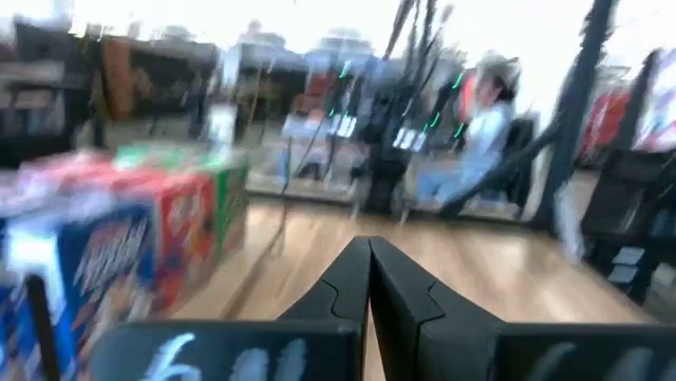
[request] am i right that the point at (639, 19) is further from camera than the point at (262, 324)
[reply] yes
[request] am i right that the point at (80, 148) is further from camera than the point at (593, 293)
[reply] yes
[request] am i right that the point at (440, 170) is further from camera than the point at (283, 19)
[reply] no
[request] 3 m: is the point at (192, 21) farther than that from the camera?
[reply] yes
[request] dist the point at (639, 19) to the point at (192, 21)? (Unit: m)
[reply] roughly 4.14 m
